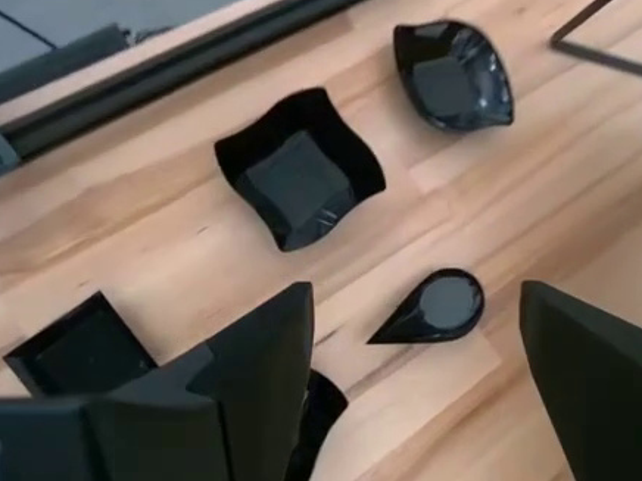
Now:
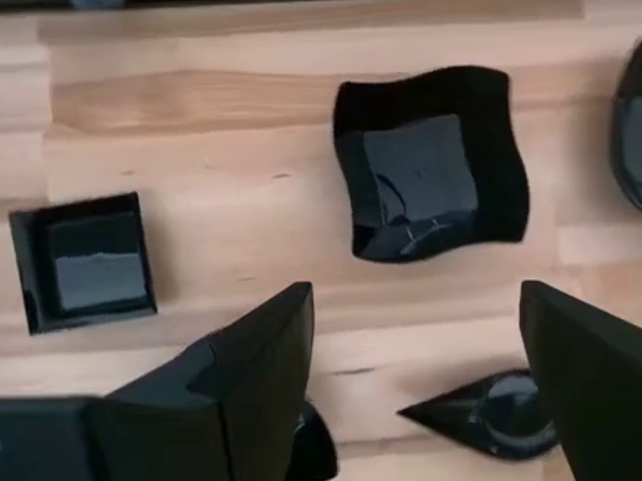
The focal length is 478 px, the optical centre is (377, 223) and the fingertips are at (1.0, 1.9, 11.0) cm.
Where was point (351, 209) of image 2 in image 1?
[265, 224]
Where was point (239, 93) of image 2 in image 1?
[141, 186]
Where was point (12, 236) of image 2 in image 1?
[15, 373]
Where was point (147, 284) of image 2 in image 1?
[146, 356]
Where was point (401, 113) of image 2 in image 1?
[266, 146]
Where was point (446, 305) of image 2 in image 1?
[364, 257]
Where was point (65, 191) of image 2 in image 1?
[37, 324]
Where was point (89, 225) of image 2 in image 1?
[72, 338]
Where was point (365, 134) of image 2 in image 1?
[247, 171]
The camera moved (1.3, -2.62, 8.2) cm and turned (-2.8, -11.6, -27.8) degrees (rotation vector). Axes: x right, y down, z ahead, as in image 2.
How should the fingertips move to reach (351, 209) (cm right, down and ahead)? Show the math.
In image 1: (265, 224)
Lens distortion: small
With the camera's turn undone = (265, 224) rotated by (2.8, 11.6, 27.8) degrees = (378, 173)
Shift in y = 173 - 209 = -36 px
Pixels from centre = 173 - 223 = -50 px
Depth = (focal length * move down - pixels from centre * move ahead) / shift = (478 * (-2.62) - (-50) * 8.2) / (-36) = (-1252.36 - (-410)) / (-36) = -842.36 / (-36) = 23.4 cm
Right of the camera = (x - centre x) * depth / focal length = (351 - 377) * 23.4 / 478 = -1.3 cm
Down from the camera = (y - centre y) * depth / focal length = (209 - 223) * 23.4 / 478 = -0.7 cm
From the fingertips = (right, down, depth) - fingertips = (-1.3, -0.7, 23.4) - (1.0, 1.9, 11.0) = (-2.3, -2.6, 12.4) cm
Between the fingers? no
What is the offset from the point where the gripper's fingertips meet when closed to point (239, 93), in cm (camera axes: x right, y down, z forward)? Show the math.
In image 1: (141, 186)
Lens distortion: small
With the camera's turn undone = (141, 186) rotated by (2.8, 11.6, 27.8) degrees = (293, 89)
Shift in x = 293 - 239 = 54 px
Pixels from centre = 293 - 377 = -84 px
Depth = (focal length * move right - pixels from centre * move ahead) / shift = (478 * 1.3 - (-84) * 8.2) / 54 = (621.4 - (-688.8)) / 54 = 1310.2 / 54 = 24.3 cm
Right of the camera = (x - centre x) * depth / focal length = (239 - 377) * 24.3 / 478 = -7.0 cm
Down from the camera = (y - centre y) * depth / focal length = (93 - 223) * 24.3 / 478 = -6.6 cm
From the fingertips = (right, down, depth) - fingertips = (-7.0, -6.6, 24.3) - (1.0, 1.9, 11.0) = (-8.0, -8.5, 13.3) cm
Between the fingers? no
